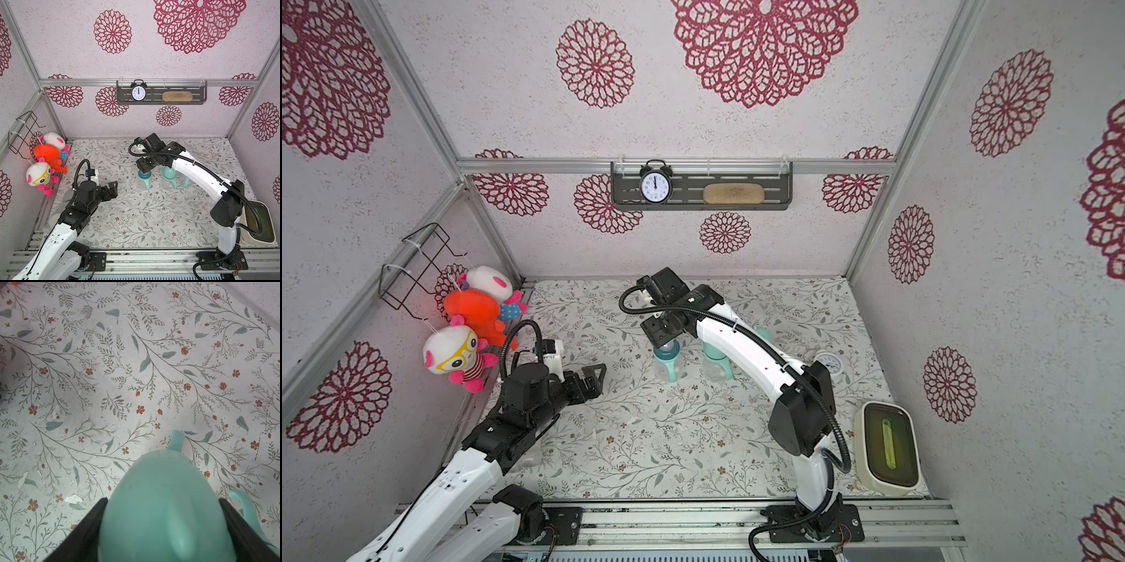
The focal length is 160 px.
> is the camera less than 0.2 metres away from the surface at (39, 413)
(A) No (B) Yes
(A)
> Would you say the surface at (198, 326) sits under 0.13 metres away from the camera?
(A) Yes (B) No
(B)
> Between the surface at (21, 480) and the surface at (244, 487), what's closest to the camera?
(A) the surface at (21, 480) (B) the surface at (244, 487)
(B)
> how far away is the surface at (209, 360) from the camera in this shot
(A) 0.182 metres (B) 0.105 metres (C) 0.061 metres (D) 0.314 metres
(D)
